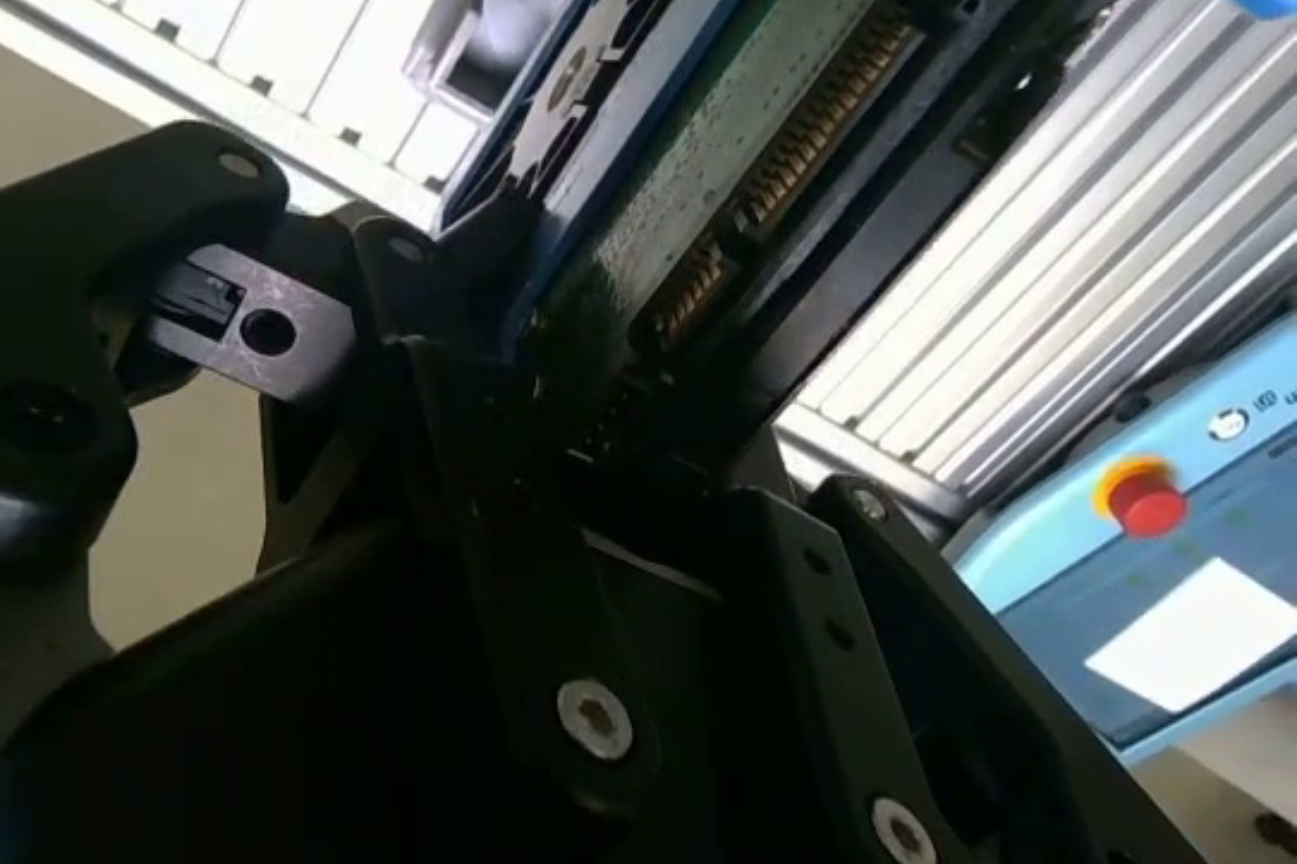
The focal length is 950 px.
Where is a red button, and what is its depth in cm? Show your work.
Position in the image: (1145, 501)
Edges: (1127, 477), (1167, 531)
Size in pixels = √((1167 − 1127)² + (531 − 477)²) = 67 px
True size ≈ 2.8 cm
Depth = focal length × true size ÷ size in pixels = 950 × 2.8 ÷ 67 = 39.7 cm
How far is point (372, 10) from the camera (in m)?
0.365
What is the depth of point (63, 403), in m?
0.072
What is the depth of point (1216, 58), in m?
0.376
